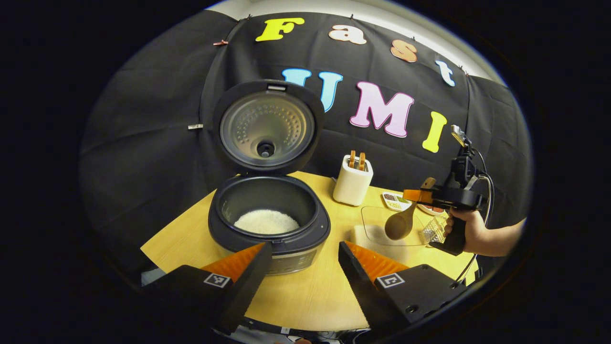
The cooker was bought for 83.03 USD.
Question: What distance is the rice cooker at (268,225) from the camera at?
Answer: 34.3 cm

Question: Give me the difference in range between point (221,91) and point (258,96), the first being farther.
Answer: 45.2 cm

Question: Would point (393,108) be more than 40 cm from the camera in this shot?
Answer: Yep

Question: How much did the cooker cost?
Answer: 83.03 USD

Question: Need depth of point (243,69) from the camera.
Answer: 63.6 cm

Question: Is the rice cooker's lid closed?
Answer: No, the rice cooker's lid is open.

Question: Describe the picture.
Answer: A fisheye view shows gripper fingers facing a cooker with white contents on a table, with a hand holding another gripper at the right and colorful letters on a black curtain behind.

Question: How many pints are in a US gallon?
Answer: There are 8 pints in a US gallon.

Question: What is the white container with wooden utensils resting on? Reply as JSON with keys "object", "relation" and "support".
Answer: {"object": "white container", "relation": "on", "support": "table"}

